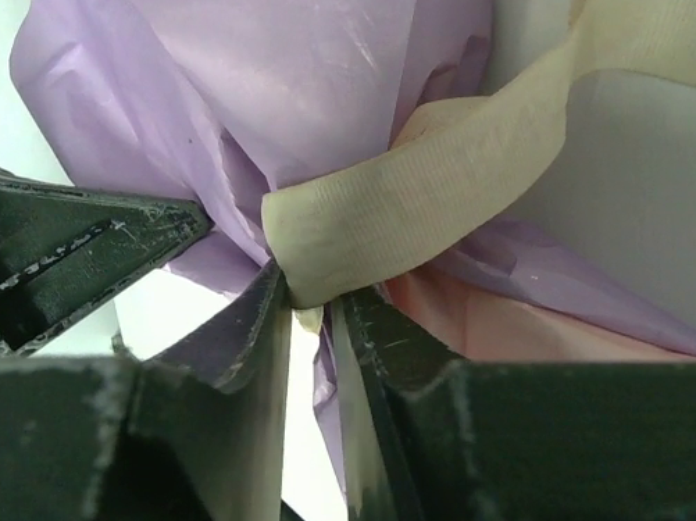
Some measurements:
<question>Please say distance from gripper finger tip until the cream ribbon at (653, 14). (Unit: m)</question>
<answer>approximately 0.100 m</answer>
